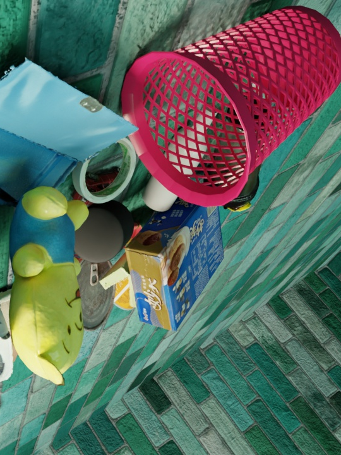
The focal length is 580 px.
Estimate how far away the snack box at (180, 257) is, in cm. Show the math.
Edge pixels: (216, 206), (140, 321)
Real size ≈ 22.6 cm
Size in pixels = √((216 - 140)² + (321 - 206)²) = 138 px
Depth = focal length × real size / size in pixels = 580 × 22.6 / 138 = 95.0 cm
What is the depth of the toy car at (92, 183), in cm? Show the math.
Edge pixels: (114, 166), (83, 201)
Real size ≈ 6.5 cm
Size in pixels = √((114 - 83)² + (201 - 166)²) = 47 px
Depth = focal length × real size / size in pixels = 580 × 6.5 / 47 = 80.2 cm
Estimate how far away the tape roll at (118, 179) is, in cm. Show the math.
Edge pixels: (75, 190), (136, 156)
Real size ≈ 9.0 cm
Size in pixels = √((136 - 75)² + (190 - 156)²) = 70 px
Depth = focal length × real size / size in pixels = 580 × 9.0 / 70 = 74.6 cm
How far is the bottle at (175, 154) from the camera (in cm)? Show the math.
Edge pixels: (200, 113), (159, 211)
Real size ≈ 15.7 cm
Size in pixels = √((200 - 159)² + (211 - 113)²) = 106 px
Depth = focal length × real size / size in pixels = 580 × 15.7 / 106 = 85.9 cm
